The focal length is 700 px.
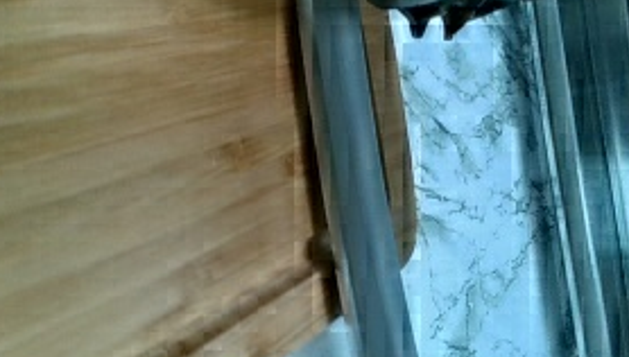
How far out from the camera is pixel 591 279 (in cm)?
31.3

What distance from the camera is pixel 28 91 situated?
0.129 meters

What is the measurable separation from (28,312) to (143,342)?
0.083ft

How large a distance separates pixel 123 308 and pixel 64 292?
1.3 cm

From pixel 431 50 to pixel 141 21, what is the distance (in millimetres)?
157

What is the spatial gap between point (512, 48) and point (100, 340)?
10.36 inches

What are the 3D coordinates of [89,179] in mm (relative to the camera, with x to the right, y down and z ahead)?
(-44, 0, 137)

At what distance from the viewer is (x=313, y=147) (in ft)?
0.619

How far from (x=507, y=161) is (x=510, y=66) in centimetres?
4.8

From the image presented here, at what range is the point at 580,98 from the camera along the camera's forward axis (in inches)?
12.54

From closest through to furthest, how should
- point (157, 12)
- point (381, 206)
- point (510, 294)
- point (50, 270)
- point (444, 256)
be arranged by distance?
point (50, 270) → point (157, 12) → point (381, 206) → point (444, 256) → point (510, 294)

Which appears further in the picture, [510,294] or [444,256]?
[510,294]

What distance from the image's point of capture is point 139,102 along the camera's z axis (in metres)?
0.148

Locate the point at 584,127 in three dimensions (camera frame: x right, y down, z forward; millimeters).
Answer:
(124, -23, 321)

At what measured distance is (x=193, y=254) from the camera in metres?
0.155

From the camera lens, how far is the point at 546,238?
343mm

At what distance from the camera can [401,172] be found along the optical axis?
21.9 cm

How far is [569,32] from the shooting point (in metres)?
0.319

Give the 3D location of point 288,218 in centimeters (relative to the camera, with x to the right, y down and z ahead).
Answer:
(-0.7, 1.0, 17.9)

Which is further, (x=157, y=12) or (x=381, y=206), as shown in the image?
(x=381, y=206)

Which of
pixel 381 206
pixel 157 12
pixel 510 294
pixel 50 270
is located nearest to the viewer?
pixel 50 270

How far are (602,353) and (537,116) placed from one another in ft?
0.381

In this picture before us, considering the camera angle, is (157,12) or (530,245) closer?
(157,12)
